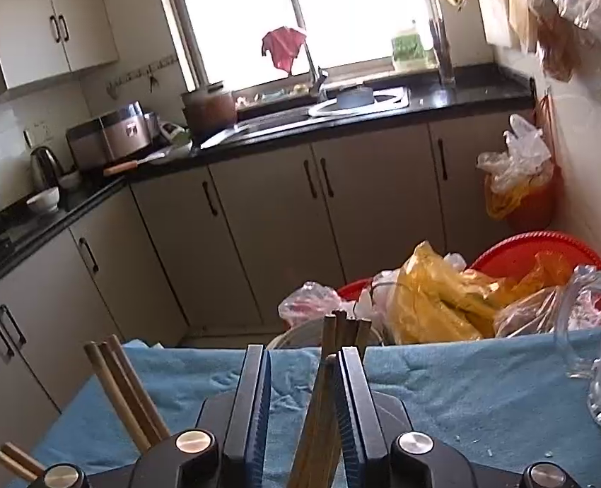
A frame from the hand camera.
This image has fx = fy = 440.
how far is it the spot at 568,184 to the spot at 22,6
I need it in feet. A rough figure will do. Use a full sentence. distance from the spot at 568,184 to the spot at 22,6 is roughly 7 ft
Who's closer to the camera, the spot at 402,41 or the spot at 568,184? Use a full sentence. For the spot at 402,41 versus the spot at 568,184, closer to the camera is the spot at 568,184.
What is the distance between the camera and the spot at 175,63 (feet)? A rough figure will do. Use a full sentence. From where the picture was taken, the spot at 175,63 is about 6 ft away.
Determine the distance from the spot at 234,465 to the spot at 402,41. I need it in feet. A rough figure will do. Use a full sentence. The actual distance between the spot at 234,465 and the spot at 402,41 is close to 6 ft.
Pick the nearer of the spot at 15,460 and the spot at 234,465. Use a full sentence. Between the spot at 234,465 and the spot at 15,460, the nearer to the camera turns out to be the spot at 234,465.
